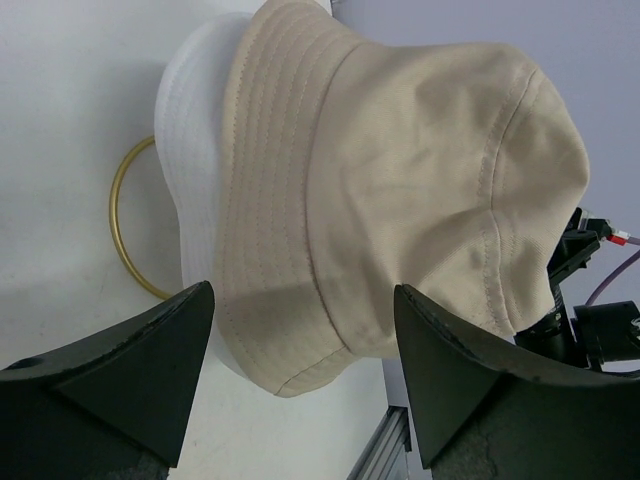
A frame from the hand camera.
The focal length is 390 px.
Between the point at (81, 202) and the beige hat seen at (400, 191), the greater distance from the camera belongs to the point at (81, 202).
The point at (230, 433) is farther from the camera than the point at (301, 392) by 152 millimeters.
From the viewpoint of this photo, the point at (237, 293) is 179 millimeters away.
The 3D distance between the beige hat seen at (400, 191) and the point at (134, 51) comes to 246 millimeters.
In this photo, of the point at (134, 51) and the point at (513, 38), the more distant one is the point at (513, 38).
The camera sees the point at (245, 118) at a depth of 194 millimeters.
